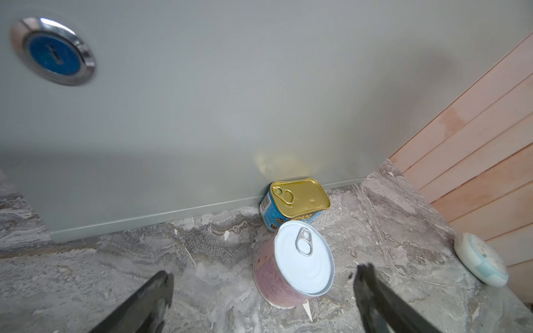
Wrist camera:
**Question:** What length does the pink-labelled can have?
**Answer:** 95 mm

